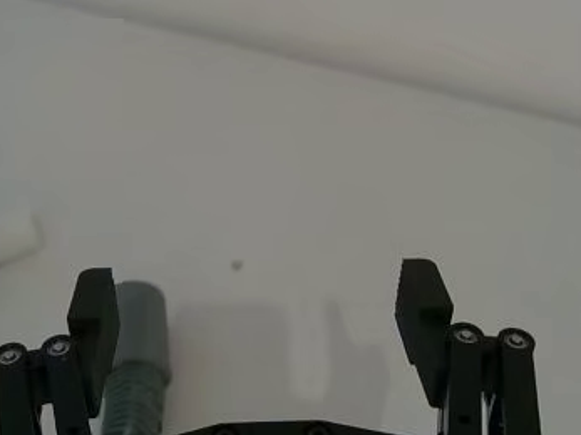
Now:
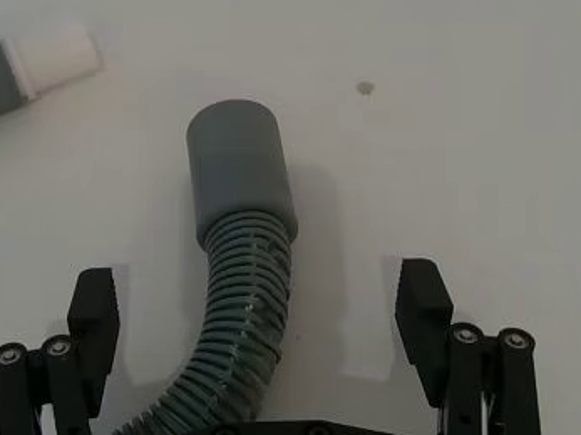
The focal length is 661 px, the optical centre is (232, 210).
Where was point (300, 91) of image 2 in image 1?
[188, 267]
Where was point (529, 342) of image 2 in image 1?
on the gripper
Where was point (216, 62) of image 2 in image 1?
[128, 243]
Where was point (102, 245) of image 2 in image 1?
hidden
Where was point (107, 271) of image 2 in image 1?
on the gripper
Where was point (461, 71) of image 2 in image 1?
[307, 253]
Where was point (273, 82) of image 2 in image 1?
[169, 260]
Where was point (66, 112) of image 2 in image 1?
[11, 281]
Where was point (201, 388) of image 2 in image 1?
out of view
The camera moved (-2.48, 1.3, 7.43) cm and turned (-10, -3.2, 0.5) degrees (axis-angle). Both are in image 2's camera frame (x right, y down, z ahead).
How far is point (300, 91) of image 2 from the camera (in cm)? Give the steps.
Same point in image 1: (188, 267)
Lens distortion: small
Without the rotation = (188, 267) rotated by (10, 3.2, -0.5) degrees = (225, 152)
Disparity in x = 225 − 300 = -75 px
Pixels from centre = 225 − 232 = -7 px
Depth = (focal length × move right − pixels from centre × move ahead) / disparity = (661 × (-2.48) − (-7) × 7.43) / (-75) = (-1639.28 − (-52.01)) / (-75) = -1587.27 / (-75) = 21.2 cm
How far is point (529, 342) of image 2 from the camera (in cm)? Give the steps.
Same point in image 1: it moves with the camera, so can't triangulate
Depth ≈ 14.8 cm
